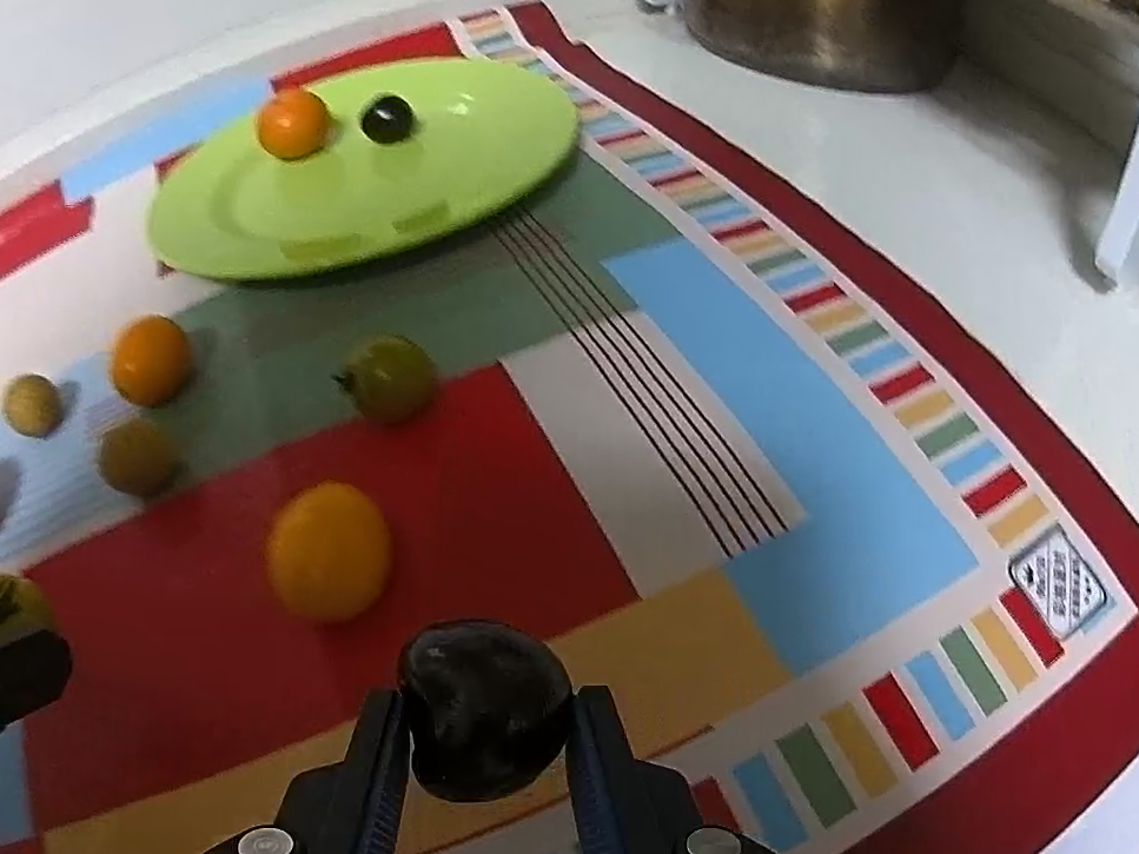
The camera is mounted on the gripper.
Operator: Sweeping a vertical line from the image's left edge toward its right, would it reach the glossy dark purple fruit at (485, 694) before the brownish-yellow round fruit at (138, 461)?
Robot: no
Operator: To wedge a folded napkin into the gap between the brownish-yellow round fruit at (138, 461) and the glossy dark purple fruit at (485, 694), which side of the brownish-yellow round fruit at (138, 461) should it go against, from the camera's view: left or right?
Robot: right
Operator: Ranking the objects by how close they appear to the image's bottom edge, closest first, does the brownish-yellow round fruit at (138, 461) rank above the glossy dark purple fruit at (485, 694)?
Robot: no
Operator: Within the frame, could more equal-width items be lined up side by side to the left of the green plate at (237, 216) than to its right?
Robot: no
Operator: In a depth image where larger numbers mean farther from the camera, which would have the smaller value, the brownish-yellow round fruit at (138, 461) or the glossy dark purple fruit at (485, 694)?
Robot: the glossy dark purple fruit
